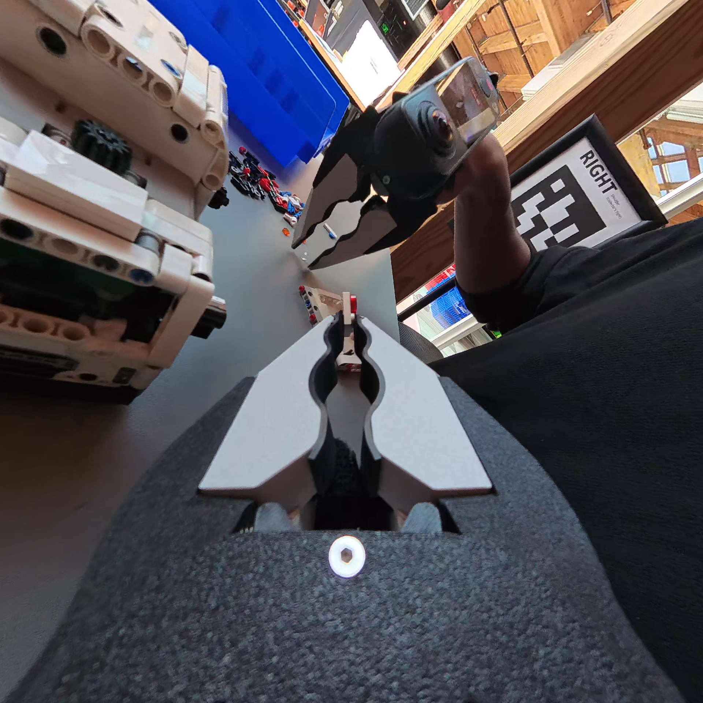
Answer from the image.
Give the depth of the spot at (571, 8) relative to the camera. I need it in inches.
143.7 inches
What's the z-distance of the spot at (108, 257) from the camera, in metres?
0.080 metres
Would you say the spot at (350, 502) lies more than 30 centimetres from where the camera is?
no
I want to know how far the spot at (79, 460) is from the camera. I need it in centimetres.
10.8 centimetres
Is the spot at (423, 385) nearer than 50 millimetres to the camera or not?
no
